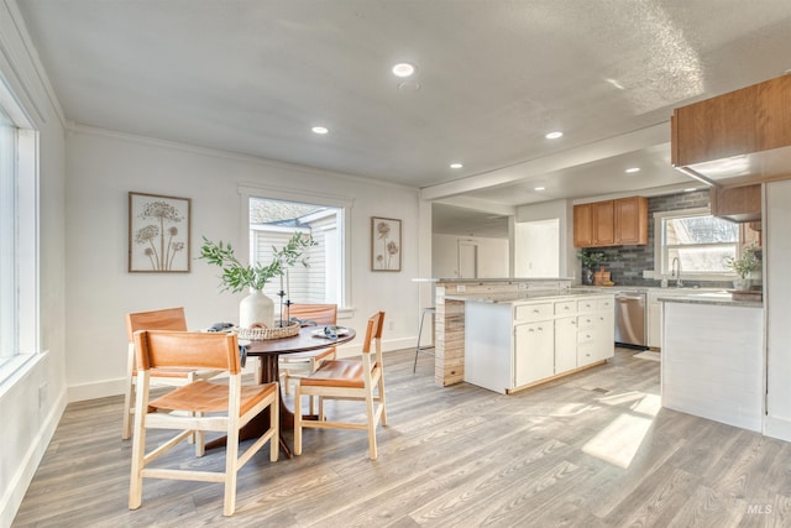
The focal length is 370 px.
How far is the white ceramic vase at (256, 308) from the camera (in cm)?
239.1
